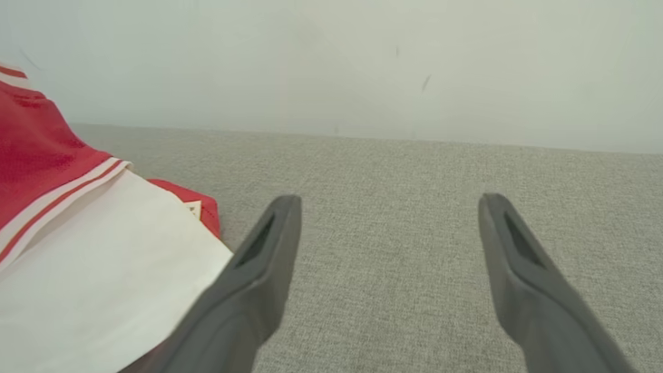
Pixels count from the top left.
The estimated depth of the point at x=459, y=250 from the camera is 24.4 centimeters.
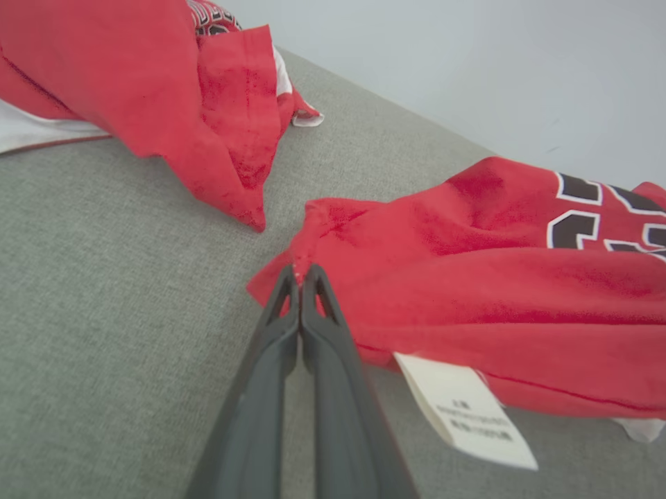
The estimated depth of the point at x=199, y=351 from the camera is 12.4 centimeters.
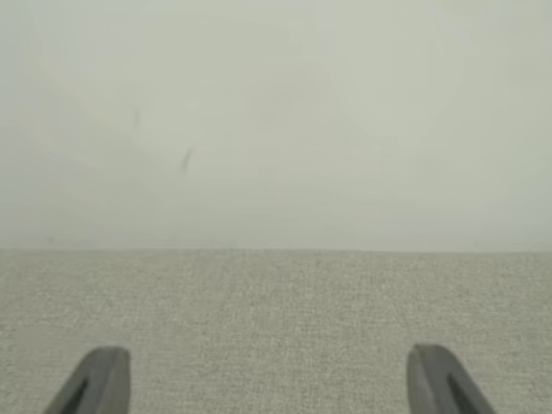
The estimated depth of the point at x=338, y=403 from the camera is 25.1 centimeters.
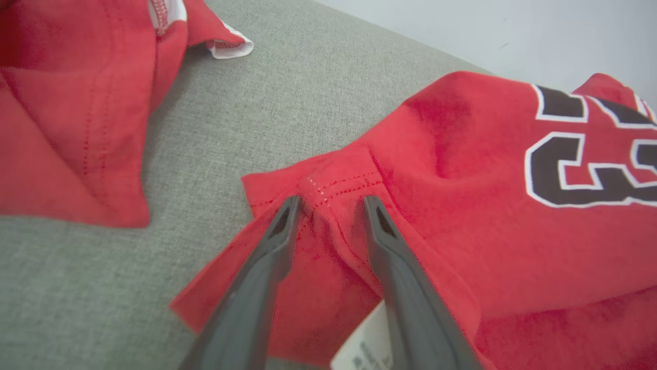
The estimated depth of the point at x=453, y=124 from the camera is 12.3 centimeters.
